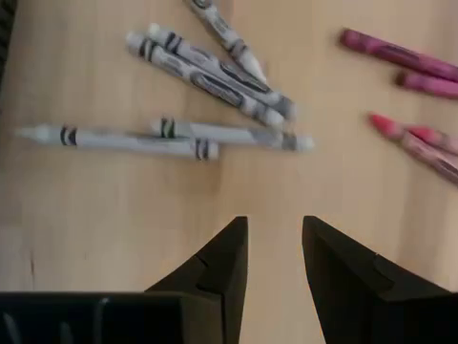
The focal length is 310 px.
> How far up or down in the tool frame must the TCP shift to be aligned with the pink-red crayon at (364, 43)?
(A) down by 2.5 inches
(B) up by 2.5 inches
B
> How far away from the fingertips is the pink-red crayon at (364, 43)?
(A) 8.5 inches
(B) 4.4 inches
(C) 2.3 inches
B
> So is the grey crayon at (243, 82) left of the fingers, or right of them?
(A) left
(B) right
A
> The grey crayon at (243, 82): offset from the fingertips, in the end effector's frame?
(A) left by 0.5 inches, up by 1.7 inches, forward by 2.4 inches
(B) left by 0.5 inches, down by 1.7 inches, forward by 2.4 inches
A
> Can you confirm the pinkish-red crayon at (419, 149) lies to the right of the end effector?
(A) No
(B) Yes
B
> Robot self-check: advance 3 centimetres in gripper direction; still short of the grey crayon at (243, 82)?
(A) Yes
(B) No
A
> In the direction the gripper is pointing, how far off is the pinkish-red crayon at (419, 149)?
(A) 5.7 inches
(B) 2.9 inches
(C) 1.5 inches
B
